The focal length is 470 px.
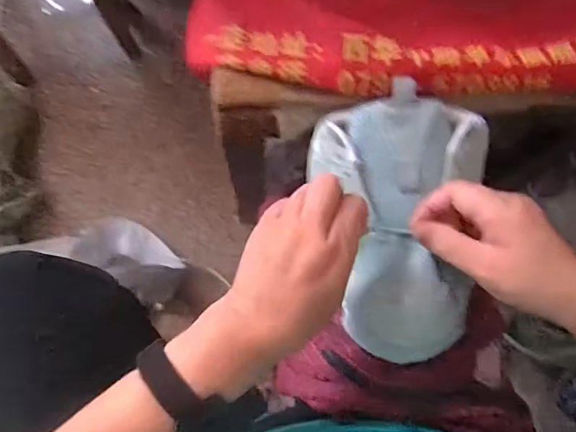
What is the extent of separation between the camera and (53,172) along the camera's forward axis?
86.8 cm

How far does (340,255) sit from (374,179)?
0.299 ft

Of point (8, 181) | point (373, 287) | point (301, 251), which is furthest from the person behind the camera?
point (8, 181)

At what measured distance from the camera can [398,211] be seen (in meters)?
0.377

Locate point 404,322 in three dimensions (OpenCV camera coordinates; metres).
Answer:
(0.094, 0.086, 0.368)

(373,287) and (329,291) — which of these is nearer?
(329,291)

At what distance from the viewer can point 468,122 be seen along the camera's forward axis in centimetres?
39.0

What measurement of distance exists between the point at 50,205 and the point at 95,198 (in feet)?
0.244

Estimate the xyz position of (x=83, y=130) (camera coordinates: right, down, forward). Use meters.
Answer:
(-0.367, -0.151, 0.894)

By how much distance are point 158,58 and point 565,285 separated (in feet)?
2.694

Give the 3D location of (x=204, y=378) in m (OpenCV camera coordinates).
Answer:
(-0.053, 0.104, 0.296)

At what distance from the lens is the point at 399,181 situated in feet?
1.231

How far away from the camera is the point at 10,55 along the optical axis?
85.8 centimetres

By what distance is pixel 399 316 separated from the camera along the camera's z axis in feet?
1.213

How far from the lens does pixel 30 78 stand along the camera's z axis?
893mm

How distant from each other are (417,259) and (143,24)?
0.770 metres

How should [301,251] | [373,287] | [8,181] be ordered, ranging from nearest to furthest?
[301,251]
[373,287]
[8,181]

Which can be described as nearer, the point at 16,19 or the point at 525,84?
the point at 525,84

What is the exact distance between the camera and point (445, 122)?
381mm

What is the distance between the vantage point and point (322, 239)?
0.314 m

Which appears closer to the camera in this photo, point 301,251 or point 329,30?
point 301,251

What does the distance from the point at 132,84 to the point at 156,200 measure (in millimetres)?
226

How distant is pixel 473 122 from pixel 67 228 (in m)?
0.715
